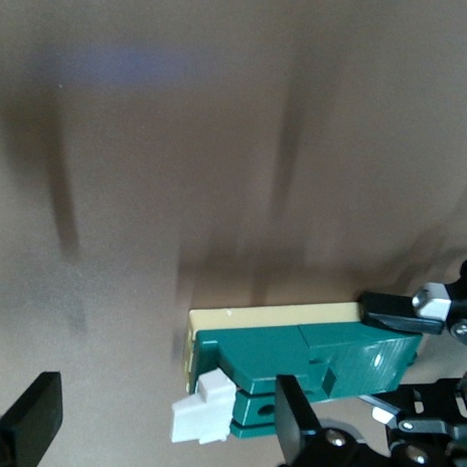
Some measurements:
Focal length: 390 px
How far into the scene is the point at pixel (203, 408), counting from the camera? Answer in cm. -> 16.4 cm
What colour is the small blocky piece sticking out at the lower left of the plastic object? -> The small blocky piece is white.
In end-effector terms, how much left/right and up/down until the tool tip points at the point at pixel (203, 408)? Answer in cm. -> right by 1.3 cm, down by 1.0 cm
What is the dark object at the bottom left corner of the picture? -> Part of a gripper finger
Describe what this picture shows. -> A green and cream plastic block with a white piece on its end is seen beside black gripper parts, against a plain greyish-beige surface with soft shadows.
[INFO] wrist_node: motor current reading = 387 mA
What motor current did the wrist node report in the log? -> The reported motor current was 387 mA.
